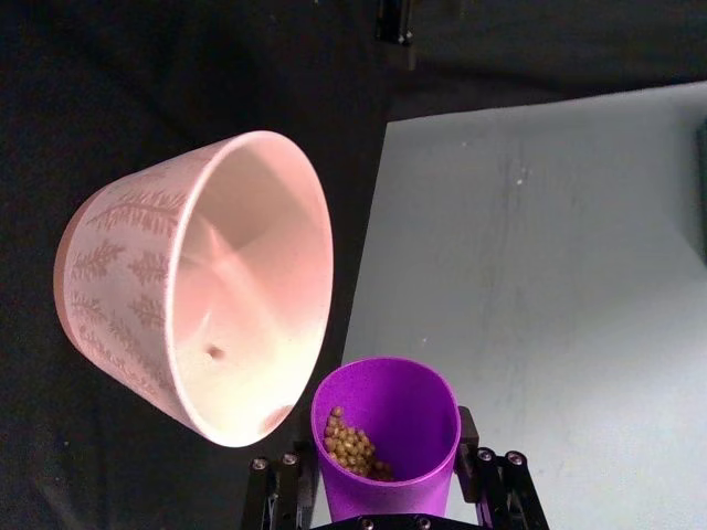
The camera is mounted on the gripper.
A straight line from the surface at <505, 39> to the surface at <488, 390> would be 0.617 m long.
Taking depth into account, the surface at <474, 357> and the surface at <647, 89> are 0.546 m apart.
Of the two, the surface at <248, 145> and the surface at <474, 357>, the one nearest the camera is the surface at <248, 145>.
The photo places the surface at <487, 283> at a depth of 0.770 m.
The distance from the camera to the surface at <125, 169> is 0.205 m.
